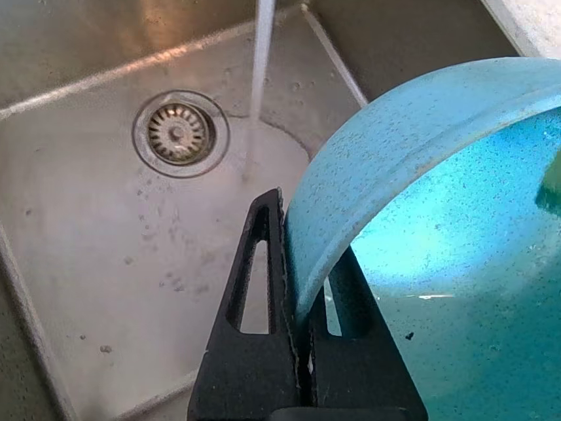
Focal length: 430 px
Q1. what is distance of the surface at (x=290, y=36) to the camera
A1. Maybe 575 mm.

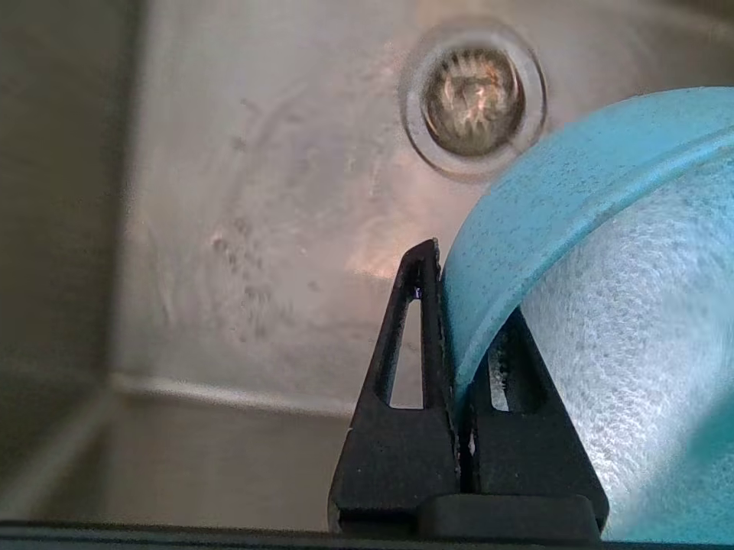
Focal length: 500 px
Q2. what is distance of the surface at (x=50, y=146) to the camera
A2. Maybe 260 mm.

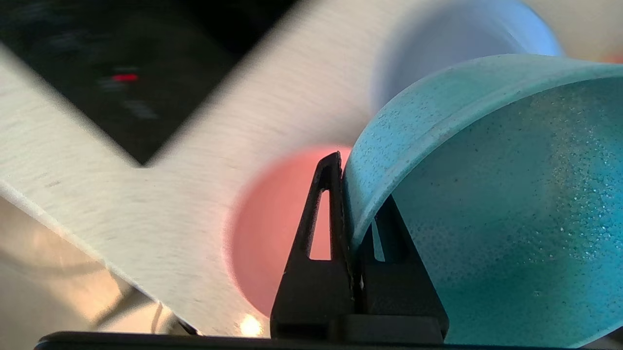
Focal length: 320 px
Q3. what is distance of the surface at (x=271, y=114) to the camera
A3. Maybe 322 mm.

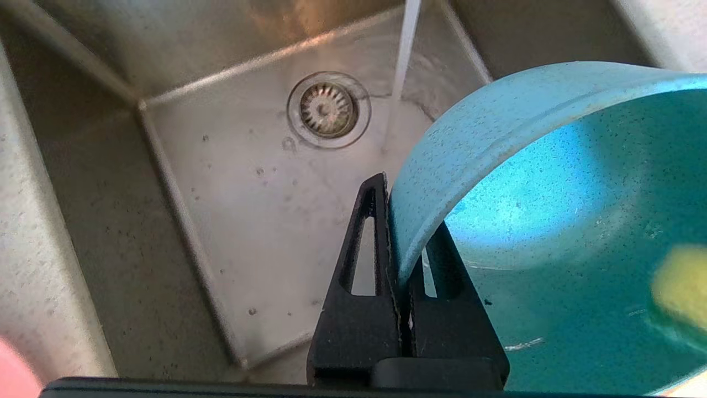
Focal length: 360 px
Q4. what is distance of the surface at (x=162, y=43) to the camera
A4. Maybe 423 mm.

